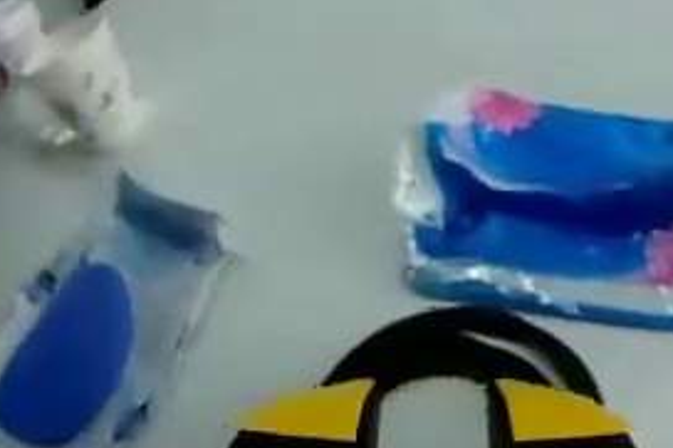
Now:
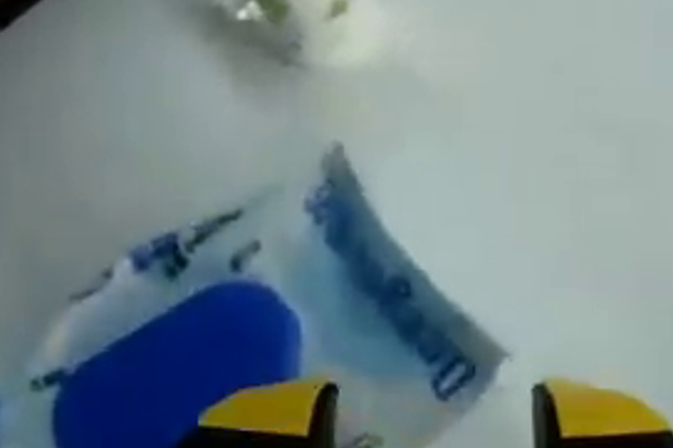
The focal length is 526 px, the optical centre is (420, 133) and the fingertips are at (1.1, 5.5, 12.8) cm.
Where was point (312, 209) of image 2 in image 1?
[116, 209]
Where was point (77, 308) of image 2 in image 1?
out of view
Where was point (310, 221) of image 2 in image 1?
[115, 216]
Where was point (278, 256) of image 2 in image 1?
[103, 243]
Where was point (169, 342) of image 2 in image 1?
[54, 321]
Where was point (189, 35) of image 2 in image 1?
[28, 167]
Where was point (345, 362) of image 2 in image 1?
[147, 278]
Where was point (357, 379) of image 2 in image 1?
[154, 282]
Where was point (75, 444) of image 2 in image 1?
[12, 418]
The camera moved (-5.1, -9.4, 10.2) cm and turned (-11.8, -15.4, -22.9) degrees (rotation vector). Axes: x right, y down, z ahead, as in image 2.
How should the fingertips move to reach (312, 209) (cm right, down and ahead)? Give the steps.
Match in image 1: (116, 209)
Lens distortion: large, but it has little effect on this depth
Without the rotation = (116, 209) rotated by (11.8, 15.4, 22.9) degrees = (293, 14)
Shift in y = 14 - 209 = -195 px
Pixels from centre = 14 - 133 = -119 px
Depth = (focal length · move down - pixels from centre · move ahead) / shift = (526 · (-9.4) - (-119) · 10.2) / (-195) = (-4944.4 - (-1213.8)) / (-195) = -3730.6 / (-195) = 19.1 cm
Right of the camera = (x - centre x) · depth / focal length = (312 - 420) · 19.1 / 526 = -3.9 cm
Down from the camera = (y - centre y) · depth / focal length = (209 - 133) · 19.1 / 526 = 2.8 cm
Offset = (right, down, depth) - fingertips = (-3.9, 2.8, 19.1) - (1.1, 5.5, 12.8) = (-5.0, -2.7, 6.3) cm
Would closing now pinch that exact spot? no
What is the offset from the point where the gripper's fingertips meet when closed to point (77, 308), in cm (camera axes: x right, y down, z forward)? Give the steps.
Match in image 1: out of view, so can't triangulate
Depth by eye ≈ 17.4 cm
Right of the camera ≈ -14.1 cm
Down from the camera ≈ 7.2 cm
Offset = (right, down, depth) - fingertips = (-14.1, 7.2, 17.4) - (1.1, 5.5, 12.8) = (-15.2, 1.7, 4.6) cm
Would closing now pinch that exact spot? no
